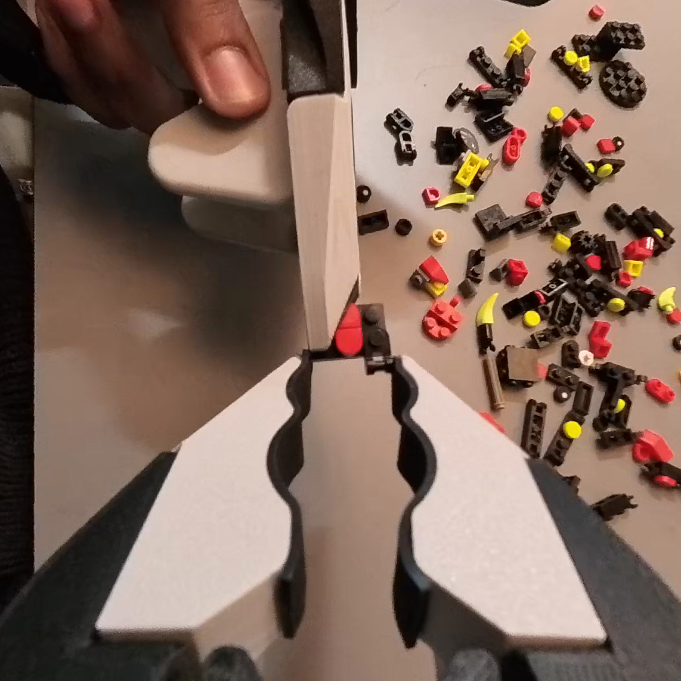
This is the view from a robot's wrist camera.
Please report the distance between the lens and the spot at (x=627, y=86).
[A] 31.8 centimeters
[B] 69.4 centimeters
A
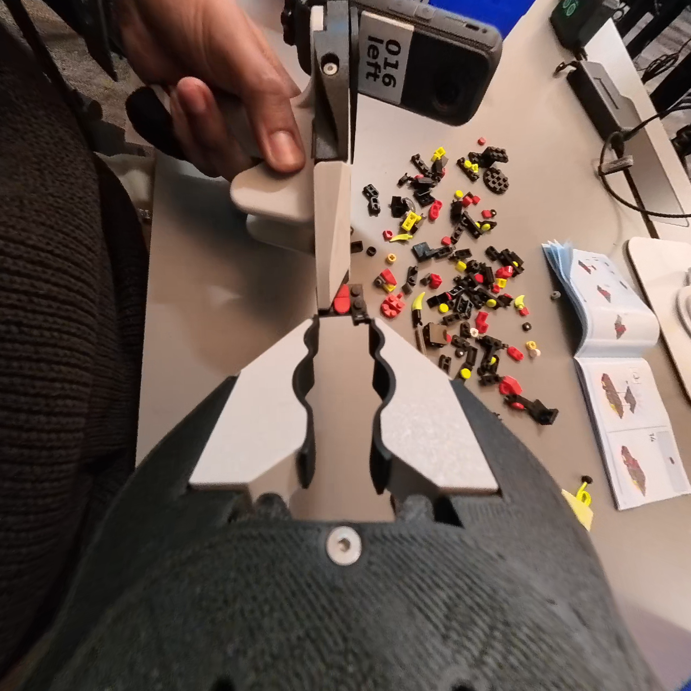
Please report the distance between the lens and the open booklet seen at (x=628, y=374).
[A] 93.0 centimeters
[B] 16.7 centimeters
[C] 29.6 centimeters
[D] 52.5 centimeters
C
